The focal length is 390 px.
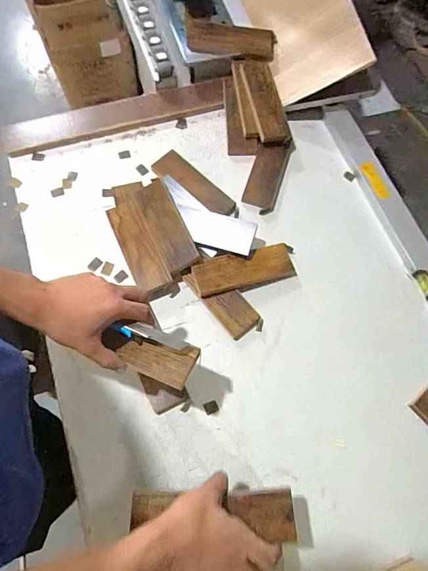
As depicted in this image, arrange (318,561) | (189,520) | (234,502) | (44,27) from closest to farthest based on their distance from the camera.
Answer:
(189,520) → (234,502) → (318,561) → (44,27)

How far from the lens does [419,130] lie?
186.6 cm

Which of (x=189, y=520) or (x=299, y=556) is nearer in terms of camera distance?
(x=189, y=520)

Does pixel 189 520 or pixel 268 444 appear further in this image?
pixel 268 444

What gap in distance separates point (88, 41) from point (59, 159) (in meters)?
1.12

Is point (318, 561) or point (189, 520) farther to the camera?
point (318, 561)

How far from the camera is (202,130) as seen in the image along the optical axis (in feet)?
2.70

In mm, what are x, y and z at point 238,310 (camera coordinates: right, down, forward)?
(42, 43, 670)

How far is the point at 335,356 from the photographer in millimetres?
650

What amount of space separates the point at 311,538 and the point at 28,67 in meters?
2.45

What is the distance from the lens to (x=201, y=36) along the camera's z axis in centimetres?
83.4

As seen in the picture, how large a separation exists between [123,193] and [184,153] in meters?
0.16

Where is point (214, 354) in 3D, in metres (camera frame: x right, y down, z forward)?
(0.002, 0.113, 0.645)

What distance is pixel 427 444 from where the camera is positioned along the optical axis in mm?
592

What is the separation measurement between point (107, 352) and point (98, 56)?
5.225 feet

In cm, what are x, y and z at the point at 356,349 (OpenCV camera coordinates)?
(23.9, 10.7, 65.4)

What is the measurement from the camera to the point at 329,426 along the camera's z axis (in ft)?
2.02

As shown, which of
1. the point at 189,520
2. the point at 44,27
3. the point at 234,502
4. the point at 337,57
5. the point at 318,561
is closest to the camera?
the point at 189,520

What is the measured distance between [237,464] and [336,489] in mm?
150

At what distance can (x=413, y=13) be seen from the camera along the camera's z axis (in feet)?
6.90

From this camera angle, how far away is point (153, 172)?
76.8cm

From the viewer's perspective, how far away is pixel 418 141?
1.87 meters

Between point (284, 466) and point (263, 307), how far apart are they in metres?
0.25
